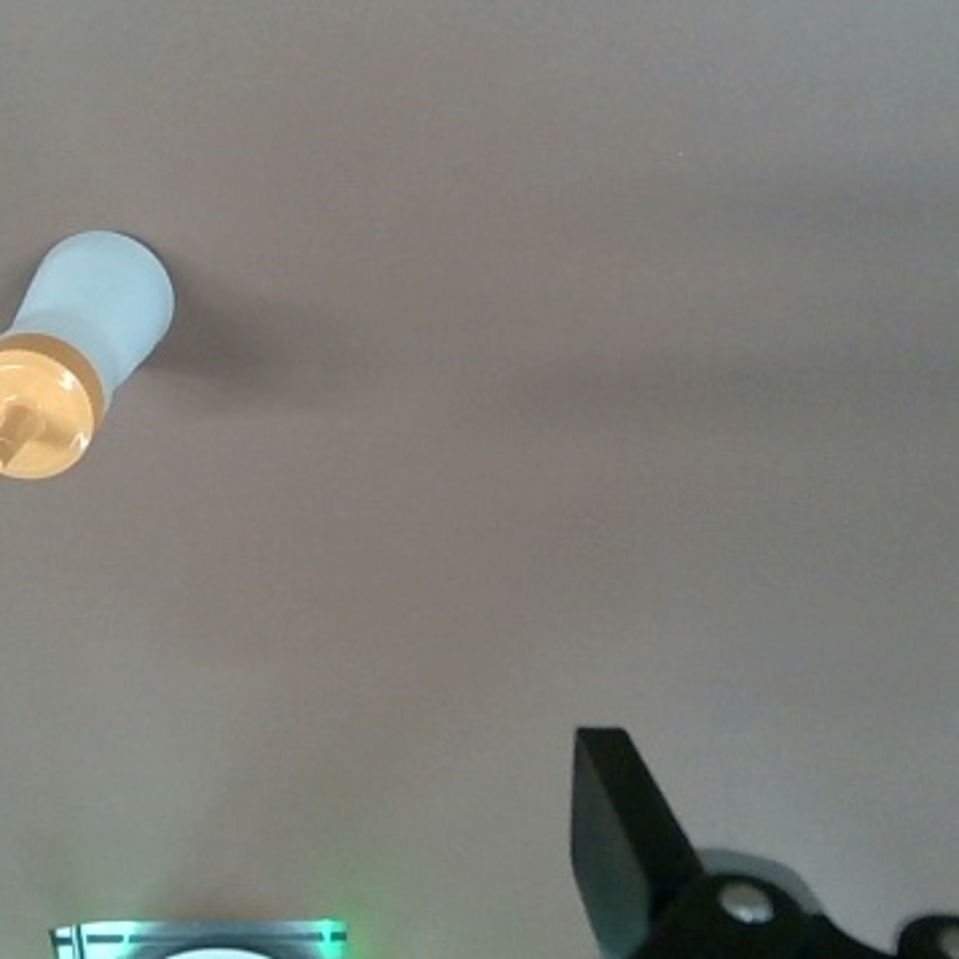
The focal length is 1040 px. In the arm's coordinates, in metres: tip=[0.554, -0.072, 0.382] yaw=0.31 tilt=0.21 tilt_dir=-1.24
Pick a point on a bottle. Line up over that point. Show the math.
Bottle: at (65, 366)
Where the gripper would land: (310, 242)
Error right in the picture ≈ -0.088 m
Error up in the picture ≈ -0.014 m
Picture right, in the arm's axes = (cos(yaw), sin(yaw)) = (cos(0.31), sin(0.31)) = (0.952, 0.305)
Picture up, in the arm's axes = (-sin(yaw), cos(yaw)) = (-0.305, 0.952)
Move = error right × picture right + error up × picture up = -0.088 × (0.952, 0.305) + (-0.014) × (-0.305, 0.952) = (-0.080, -0.040) m
New position = tip + move = (0.554, -0.072) + (-0.080, -0.040) = (0.474, -0.112) m
Length of the move = √((-0.080)² + (-0.040)²) = 0.089 m
Lined up before the move (within 0.02 m)? 0.089 ≥ 0.02, so no
